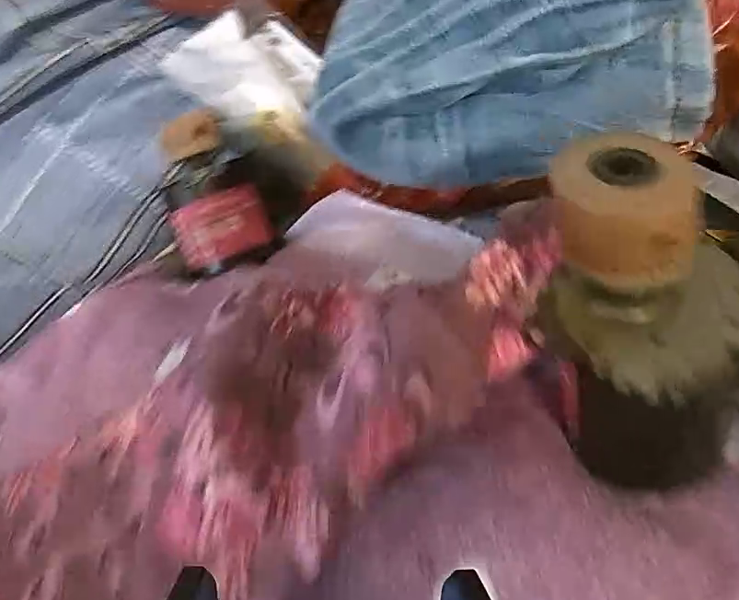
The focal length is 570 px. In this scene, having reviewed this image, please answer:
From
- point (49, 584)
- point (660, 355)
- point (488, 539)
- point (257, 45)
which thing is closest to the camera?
point (660, 355)

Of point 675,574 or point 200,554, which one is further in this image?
point 200,554

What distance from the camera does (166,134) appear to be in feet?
0.959

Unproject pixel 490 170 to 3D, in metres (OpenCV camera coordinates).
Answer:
(0.043, -0.047, 0.196)

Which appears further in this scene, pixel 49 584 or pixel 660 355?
pixel 49 584

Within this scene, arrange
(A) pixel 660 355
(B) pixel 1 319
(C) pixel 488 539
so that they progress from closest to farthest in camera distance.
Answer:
1. (A) pixel 660 355
2. (C) pixel 488 539
3. (B) pixel 1 319

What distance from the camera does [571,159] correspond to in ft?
0.384

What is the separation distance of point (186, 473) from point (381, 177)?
0.125 metres

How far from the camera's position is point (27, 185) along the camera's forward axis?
0.293 metres

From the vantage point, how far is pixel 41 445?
0.238 meters

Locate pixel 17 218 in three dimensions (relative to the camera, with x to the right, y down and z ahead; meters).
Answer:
(-0.208, -0.060, 0.295)

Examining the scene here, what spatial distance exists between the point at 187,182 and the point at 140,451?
0.512ft

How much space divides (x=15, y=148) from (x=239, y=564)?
28.2cm

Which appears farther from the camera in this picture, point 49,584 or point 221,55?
point 221,55

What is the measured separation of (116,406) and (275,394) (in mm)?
101

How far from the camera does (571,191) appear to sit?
0.110 metres

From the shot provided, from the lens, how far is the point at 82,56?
0.291 metres

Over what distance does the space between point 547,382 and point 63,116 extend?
0.985ft

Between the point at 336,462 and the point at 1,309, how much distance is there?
264 mm

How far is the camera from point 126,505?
0.189m

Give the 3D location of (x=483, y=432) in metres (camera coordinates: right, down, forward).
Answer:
(0.034, 0.039, 0.164)

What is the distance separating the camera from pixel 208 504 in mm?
158

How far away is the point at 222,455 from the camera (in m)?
0.166
